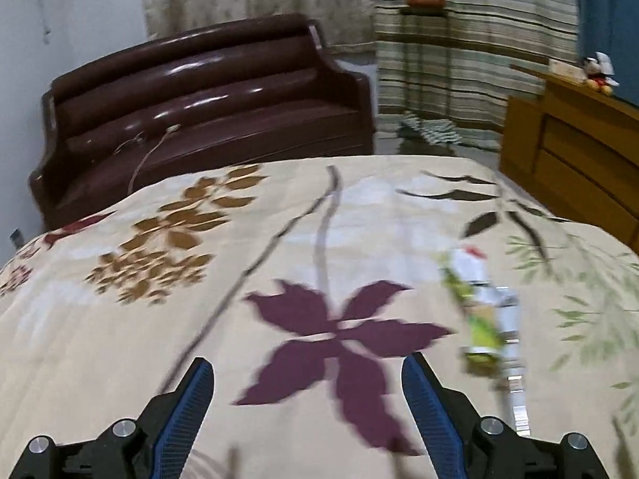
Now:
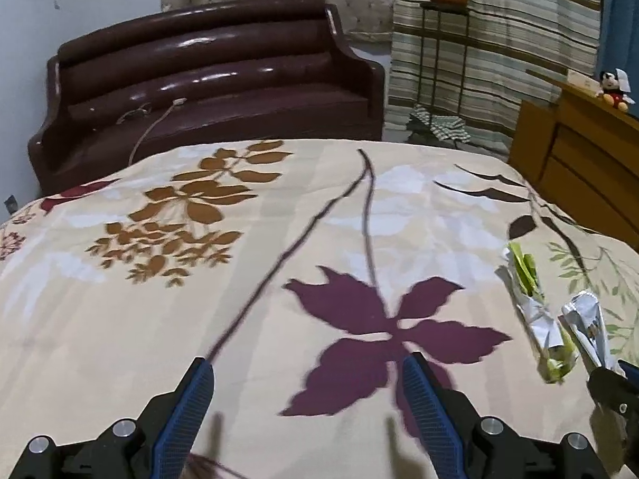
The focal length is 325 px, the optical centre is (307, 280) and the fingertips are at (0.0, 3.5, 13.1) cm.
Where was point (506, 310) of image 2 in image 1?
[450, 306]
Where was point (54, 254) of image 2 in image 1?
[57, 283]
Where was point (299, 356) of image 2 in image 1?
[252, 357]
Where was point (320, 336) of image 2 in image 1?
[272, 339]
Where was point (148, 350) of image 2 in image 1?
[134, 360]
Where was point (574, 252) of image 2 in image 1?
[537, 242]
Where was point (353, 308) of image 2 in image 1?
[303, 313]
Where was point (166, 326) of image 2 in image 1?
[148, 338]
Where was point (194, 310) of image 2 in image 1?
[171, 324]
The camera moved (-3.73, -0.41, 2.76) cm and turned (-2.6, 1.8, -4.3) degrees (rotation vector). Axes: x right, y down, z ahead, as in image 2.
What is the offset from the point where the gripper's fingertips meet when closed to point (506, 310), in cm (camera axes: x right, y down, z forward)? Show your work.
In image 1: (450, 306)
Lens distortion: too large to triangulate
Estimated depth ≈ 17.6 cm
Right of the camera ≈ 12.6 cm
Down from the camera ≈ 1.9 cm
From the fingertips = (right, down, depth) - fingertips = (12.6, 1.9, 17.6) - (0.0, 3.5, 13.1) = (12.6, -1.6, 4.5) cm
Would closing now pinch that exact spot? no
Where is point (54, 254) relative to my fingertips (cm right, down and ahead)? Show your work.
In image 1: (57, 283)
Lens distortion: too large to triangulate
Estimated depth ≈ 22.8 cm
Right of the camera ≈ -23.0 cm
Down from the camera ≈ -2.4 cm
From the fingertips = (right, down, depth) - fingertips = (-23.0, -2.4, 22.8) - (0.0, 3.5, 13.1) = (-23.0, -5.9, 9.7) cm
Would closing now pinch that exact spot? no
